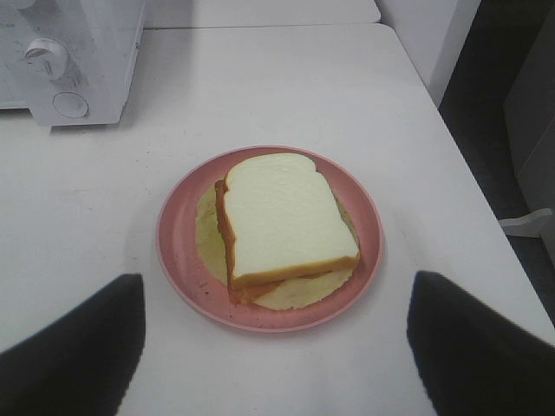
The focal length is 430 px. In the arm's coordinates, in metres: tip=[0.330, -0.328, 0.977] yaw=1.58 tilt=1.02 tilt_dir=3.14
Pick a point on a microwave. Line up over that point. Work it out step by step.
Microwave: pixel (68, 51)
Spot straight below the gripper: below the image
Offset right in the image ~ -0.199 m
Offset up in the image ~ 0.328 m
Image right, in the arm's axes = (cos(yaw), sin(yaw)) = (cos(1.58), sin(1.58)) = (-0.009, 1.000)
Image up, in the arm's axes = (-sin(yaw), cos(yaw)) = (-1.000, -0.009)
Move = offset right * image right + offset up * image up = -0.199 * (-0.009, 1.000) + 0.328 * (-1.000, -0.009) = (-0.326, -0.202) m
New position = tip + move = (0.330, -0.328) + (-0.326, -0.202) = (0.004, -0.530) m
Distance to move = sqrt((-0.326)**2 + (-0.202)**2) = 0.384 m
Lined up already (within 0.02 m)? 0.384 >= 0.02, so no
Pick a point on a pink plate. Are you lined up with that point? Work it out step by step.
Pink plate: pixel (193, 282)
Spot straight below the gripper: below the image
Offset right in the image ~ -0.063 m
Offset up in the image ~ 0.122 m
Image right, in the arm's axes = (cos(yaw), sin(yaw)) = (cos(1.58), sin(1.58)) = (-0.009, 1.000)
Image up, in the arm's axes = (-sin(yaw), cos(yaw)) = (-1.000, -0.009)
Move = offset right * image right + offset up * image up = -0.063 * (-0.009, 1.000) + 0.122 * (-1.000, -0.009) = (-0.121, -0.064) m
New position = tip + move = (0.330, -0.328) + (-0.121, -0.064) = (0.209, -0.392) m
Distance to move = sqrt((-0.121)**2 + (-0.064)**2) = 0.137 m
Lined up (within 0.02 m)? 0.137 >= 0.02, so no
